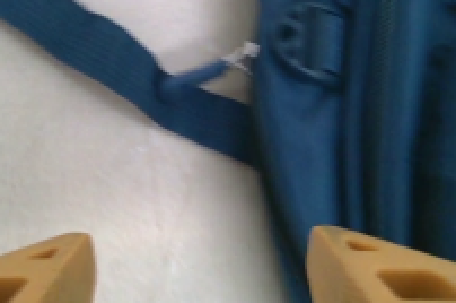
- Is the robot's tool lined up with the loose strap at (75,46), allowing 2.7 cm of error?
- no
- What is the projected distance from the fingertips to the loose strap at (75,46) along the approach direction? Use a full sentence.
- Counting only the direction the gripper points, the loose strap at (75,46) is ahead of the jaw tips by 8.1 cm.
